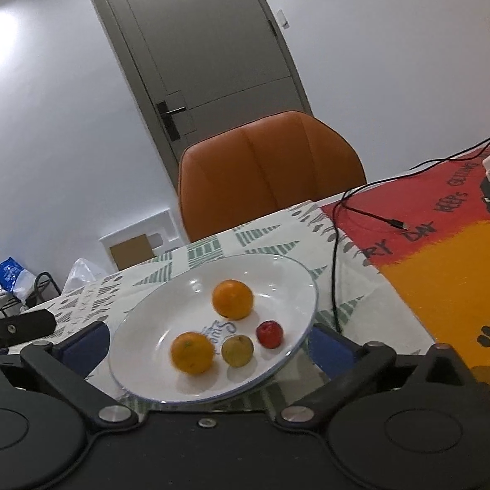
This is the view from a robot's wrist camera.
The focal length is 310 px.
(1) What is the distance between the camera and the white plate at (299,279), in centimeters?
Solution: around 28.4 centimeters
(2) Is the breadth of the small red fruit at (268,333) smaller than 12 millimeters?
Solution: no
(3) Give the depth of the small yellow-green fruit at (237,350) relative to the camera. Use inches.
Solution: around 9.7 inches
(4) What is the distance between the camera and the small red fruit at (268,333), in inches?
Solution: around 9.9 inches
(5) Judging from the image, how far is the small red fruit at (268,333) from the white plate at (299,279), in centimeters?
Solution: around 6.4 centimeters
